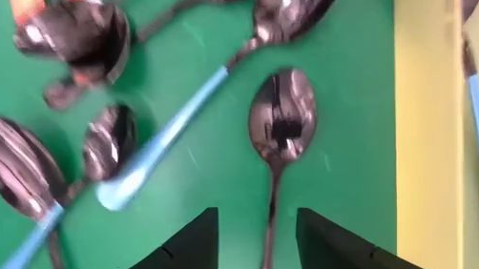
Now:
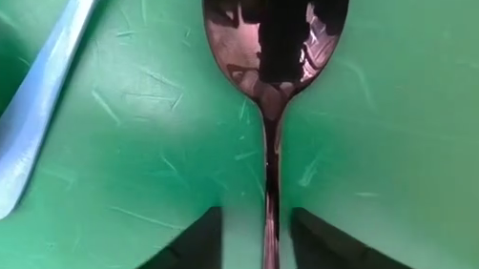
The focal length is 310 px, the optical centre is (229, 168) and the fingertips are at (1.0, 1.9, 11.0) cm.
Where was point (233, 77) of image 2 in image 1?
[258, 149]
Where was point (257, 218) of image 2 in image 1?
[261, 228]
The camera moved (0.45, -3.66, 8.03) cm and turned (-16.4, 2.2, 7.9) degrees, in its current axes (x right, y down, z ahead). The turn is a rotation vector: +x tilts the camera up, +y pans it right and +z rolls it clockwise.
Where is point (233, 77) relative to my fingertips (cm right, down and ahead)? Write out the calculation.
Match in image 1: (258, 149)
Lens distortion: small
With the camera's turn undone = (258, 149) rotated by (16.4, -2.2, -7.9) degrees = (238, 53)
Disparity in y = 53 - 77 = -24 px
Pixels from centre = 53 - 168 = -115 px
Depth = (focal length × move down - pixels from centre × move ahead) / disparity = (310 × (-3.66) - (-115) × 8.03) / (-24) = (-1134.6 - (-923.45)) / (-24) = -211.15 / (-24) = 8.8 cm
Right of the camera = (x - centre x) × depth / focal length = (233 - 229) × 8.8 / 310 = 0.1 cm
Down from the camera = (y - centre y) × depth / focal length = (77 - 168) × 8.8 / 310 = -2.6 cm
Offset = (right, down, depth) - fingertips = (0.1, -2.6, 8.8) - (1.0, 1.9, 11.0) = (-0.9, -4.5, -2.2) cm
Would closing now pinch that exact spot? no
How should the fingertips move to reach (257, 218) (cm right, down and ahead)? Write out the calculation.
Match in image 1: (261, 228)
Lens distortion: small
With the camera's turn undone = (261, 228) rotated by (16.4, -2.2, -7.9) degrees = (250, 135)
Disparity in y = 135 - 218 = -83 px
Pixels from centre = 135 - 168 = -33 px
Depth = (focal length × move down - pixels from centre × move ahead) / disparity = (310 × (-3.66) - (-33) × 8.03) / (-83) = (-1134.6 - (-264.99)) / (-83) = -869.61 / (-83) = 10.5 cm
Right of the camera = (x - centre x) × depth / focal length = (257 - 229) × 10.5 / 310 = 0.9 cm
Down from the camera = (y - centre y) × depth / focal length = (218 - 168) × 10.5 / 310 = 1.7 cm
Offset = (right, down, depth) - fingertips = (0.9, 1.7, 10.5) - (1.0, 1.9, 11.0) = (-0.1, -0.2, -0.5) cm
Would closing now pinch that exact spot? yes
